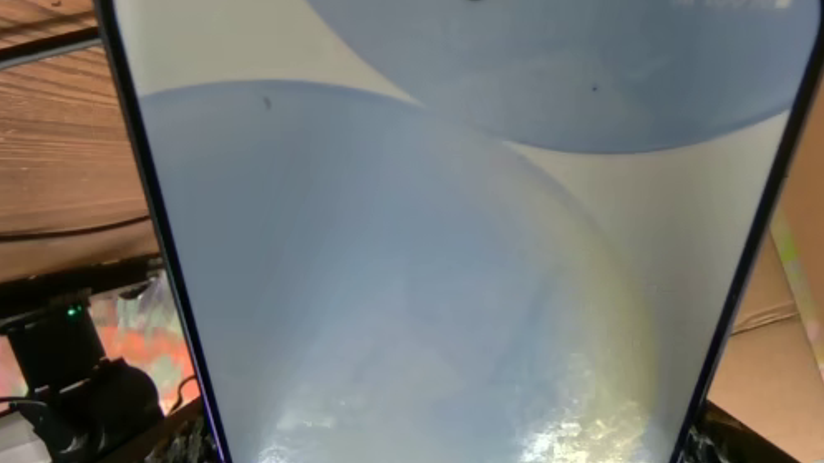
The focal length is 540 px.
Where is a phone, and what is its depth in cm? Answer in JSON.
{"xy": [465, 120], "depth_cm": 6.0}
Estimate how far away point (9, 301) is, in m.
0.441
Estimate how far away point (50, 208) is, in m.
0.286
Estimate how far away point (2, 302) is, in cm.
43.7
